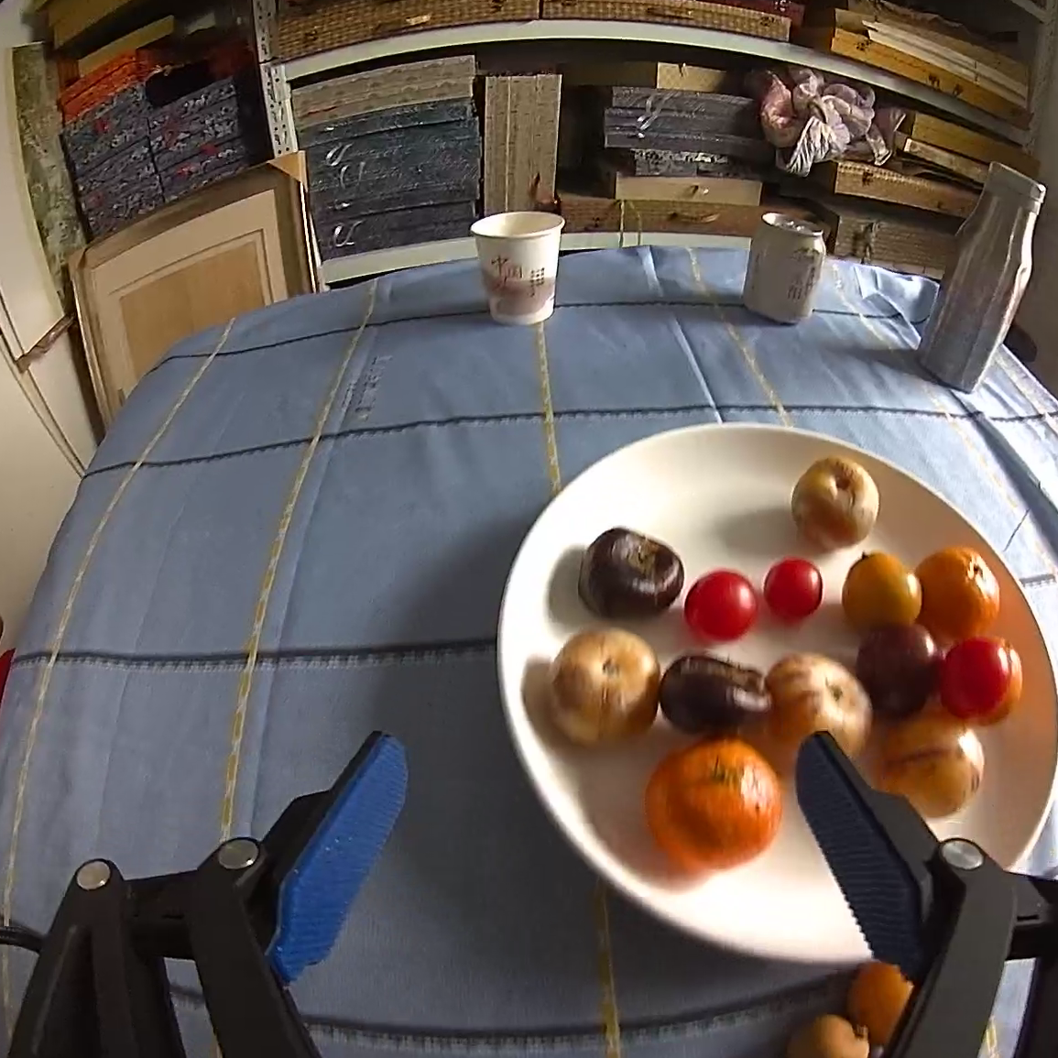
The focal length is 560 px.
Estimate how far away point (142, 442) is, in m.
0.33
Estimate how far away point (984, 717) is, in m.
0.18
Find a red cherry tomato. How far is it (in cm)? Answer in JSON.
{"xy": [722, 605], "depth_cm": 22.1}
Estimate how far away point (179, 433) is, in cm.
33.6
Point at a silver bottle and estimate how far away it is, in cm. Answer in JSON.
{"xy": [981, 291], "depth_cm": 33.5}
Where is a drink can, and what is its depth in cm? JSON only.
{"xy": [788, 250], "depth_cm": 38.2}
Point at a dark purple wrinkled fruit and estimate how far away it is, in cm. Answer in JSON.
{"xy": [899, 655], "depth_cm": 19.9}
